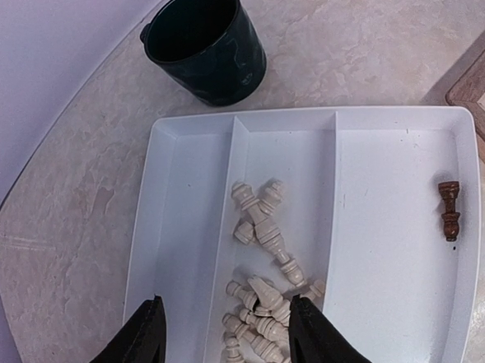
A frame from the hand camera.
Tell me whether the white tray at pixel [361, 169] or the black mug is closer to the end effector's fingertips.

The white tray.

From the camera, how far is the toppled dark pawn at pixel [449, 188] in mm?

The camera is 162 millimetres from the toppled dark pawn at pixel [449, 188].

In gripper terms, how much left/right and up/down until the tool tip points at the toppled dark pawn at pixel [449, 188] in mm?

159 millimetres to the right and 3 millimetres up to line up with the toppled dark pawn at pixel [449, 188].

